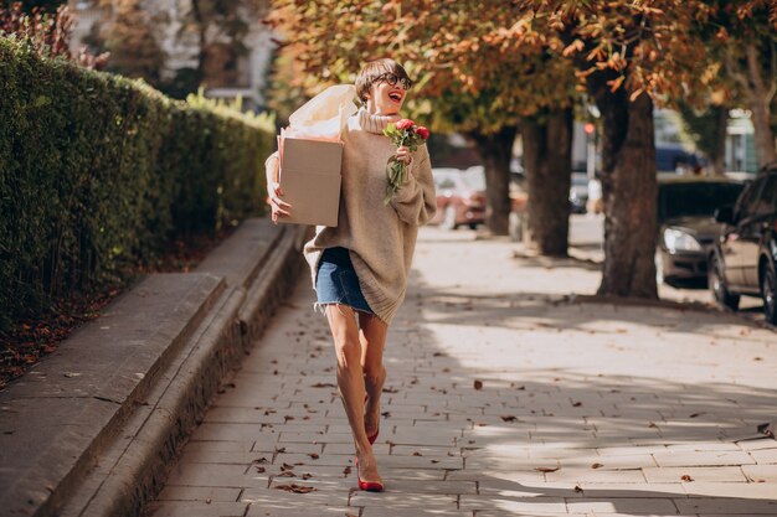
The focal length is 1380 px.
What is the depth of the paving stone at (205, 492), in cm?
640.2
